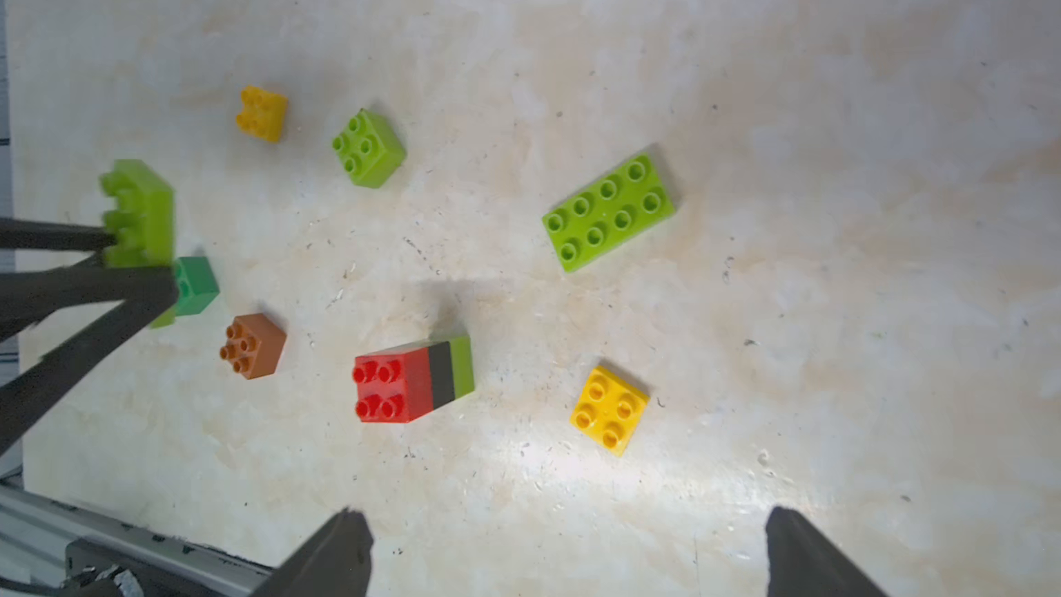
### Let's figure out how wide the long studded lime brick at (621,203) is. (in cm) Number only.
3

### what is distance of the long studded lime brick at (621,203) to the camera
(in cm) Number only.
23

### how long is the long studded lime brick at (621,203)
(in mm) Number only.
63

